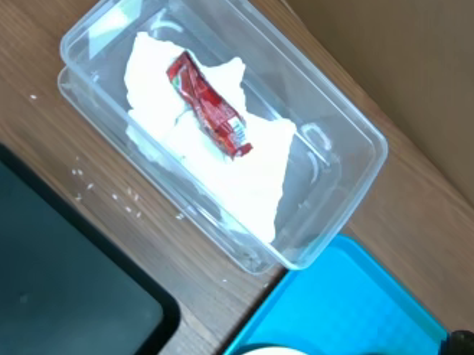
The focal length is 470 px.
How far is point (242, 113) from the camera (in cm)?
56.0
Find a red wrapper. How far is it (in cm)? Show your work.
Location: (221, 119)
Edges: (173, 63), (247, 152)
Apparent span = sqrt((247 - 173)^2 + (152 - 63)^2) = 116 px
Physical span ≈ 13.4 cm
Distance = focal length * physical span / apparent span = 470 * 13.4 / 116 = 54.3 cm
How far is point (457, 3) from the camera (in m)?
0.473
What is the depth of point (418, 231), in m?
0.630
